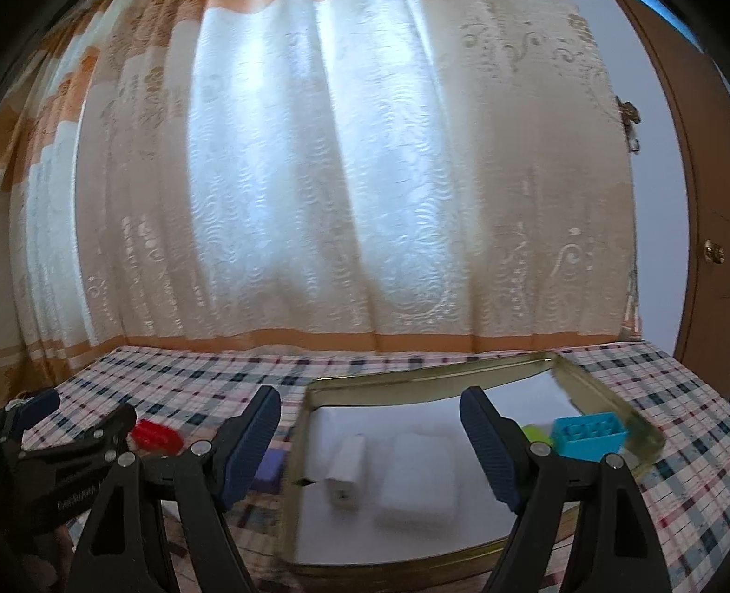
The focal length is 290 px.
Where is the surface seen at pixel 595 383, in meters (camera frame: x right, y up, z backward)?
(0.234, -0.085, -0.210)

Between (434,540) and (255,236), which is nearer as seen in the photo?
(434,540)

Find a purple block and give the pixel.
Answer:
(267,464)

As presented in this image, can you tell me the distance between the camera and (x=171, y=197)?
388 millimetres

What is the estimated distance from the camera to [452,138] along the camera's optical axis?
0.34 meters

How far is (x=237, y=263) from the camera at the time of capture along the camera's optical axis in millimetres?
437

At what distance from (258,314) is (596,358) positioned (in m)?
0.57

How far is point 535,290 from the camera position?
0.37 metres

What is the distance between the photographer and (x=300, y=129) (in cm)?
34.4

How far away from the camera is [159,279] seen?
454mm

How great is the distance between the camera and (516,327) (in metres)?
0.40

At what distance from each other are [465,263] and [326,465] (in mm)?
307

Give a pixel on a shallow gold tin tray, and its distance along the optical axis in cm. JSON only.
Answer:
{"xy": [411, 381], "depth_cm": 28.5}

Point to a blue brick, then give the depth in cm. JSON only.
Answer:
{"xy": [586, 435], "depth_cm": 15.2}

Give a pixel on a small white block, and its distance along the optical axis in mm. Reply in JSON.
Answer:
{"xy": [344, 472], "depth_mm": 162}

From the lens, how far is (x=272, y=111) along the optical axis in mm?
373

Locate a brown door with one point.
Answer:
(705,225)

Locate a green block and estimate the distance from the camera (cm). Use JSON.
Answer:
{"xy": [535, 432], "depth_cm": 18.1}

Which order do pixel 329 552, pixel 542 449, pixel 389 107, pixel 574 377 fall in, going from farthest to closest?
1. pixel 389 107
2. pixel 574 377
3. pixel 329 552
4. pixel 542 449

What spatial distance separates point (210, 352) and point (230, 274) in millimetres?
159

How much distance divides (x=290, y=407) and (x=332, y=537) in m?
0.19

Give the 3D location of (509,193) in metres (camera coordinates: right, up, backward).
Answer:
(0.199, 0.146, -0.342)

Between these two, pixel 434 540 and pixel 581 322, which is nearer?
pixel 434 540
